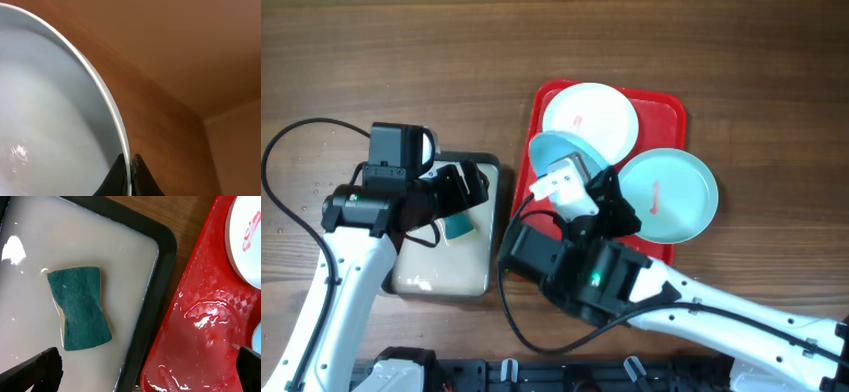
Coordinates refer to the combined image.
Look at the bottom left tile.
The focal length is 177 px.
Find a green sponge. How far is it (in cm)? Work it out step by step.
Location: (81, 307)
Edge pixels: (72, 268), (86, 348)
Apparent size = sqrt((86 - 72)**2 + (348 - 268)**2) = 81 px
True size ~ 8.9 cm
Distance from the camera = focal length * true size / apparent size = 177 * 8.9 / 81 = 19.4 cm
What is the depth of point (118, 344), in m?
0.232
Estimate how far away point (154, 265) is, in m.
0.236
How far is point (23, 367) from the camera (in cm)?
7.0
